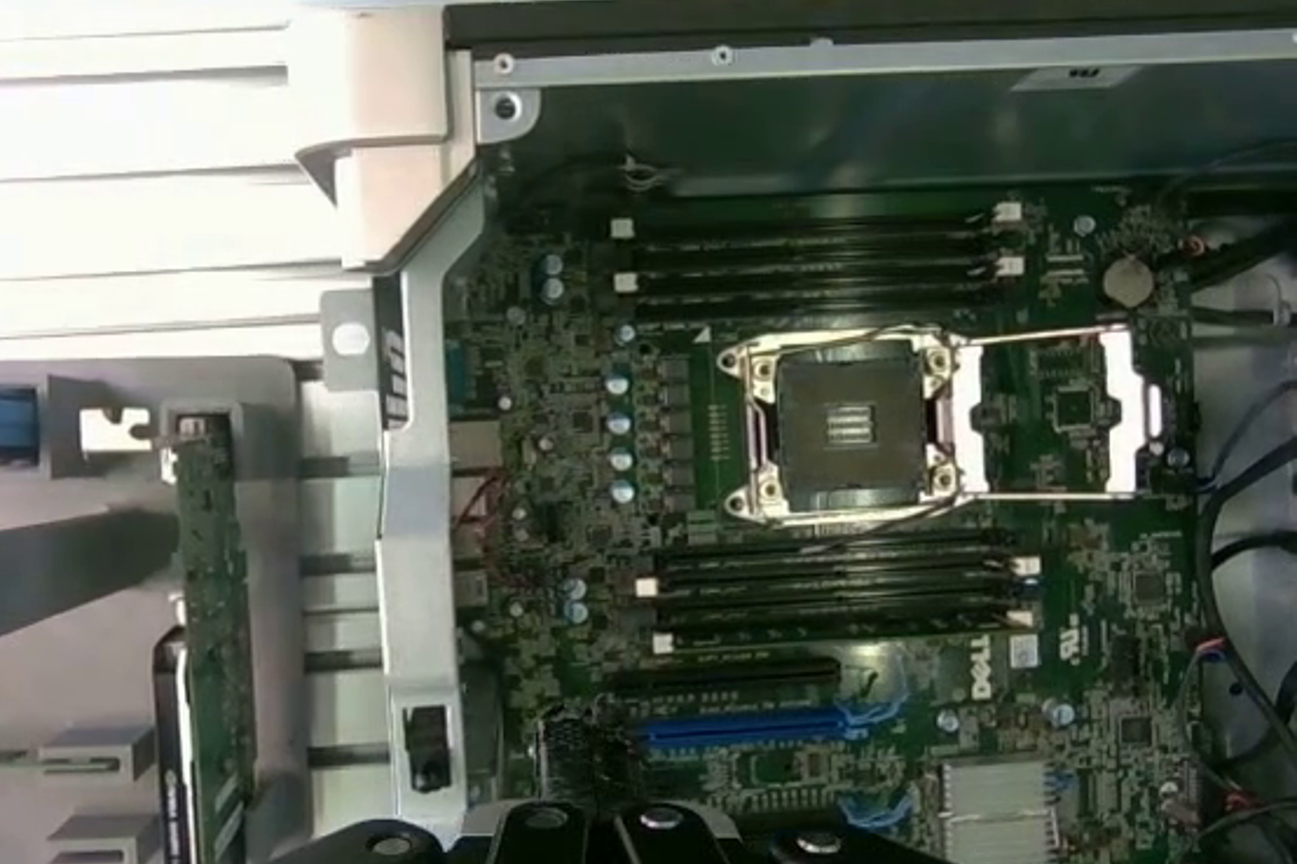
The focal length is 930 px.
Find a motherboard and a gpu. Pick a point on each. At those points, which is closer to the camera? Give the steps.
Motherboard: at (701, 389), depth: about 36.0 cm
Gpu: at (214, 649), depth: about 31.2 cm
Comparison: 31.2 < 36.0
Answer: gpu
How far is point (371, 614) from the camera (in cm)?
37.7
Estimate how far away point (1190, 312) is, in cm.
36.7
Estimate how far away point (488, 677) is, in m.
0.347
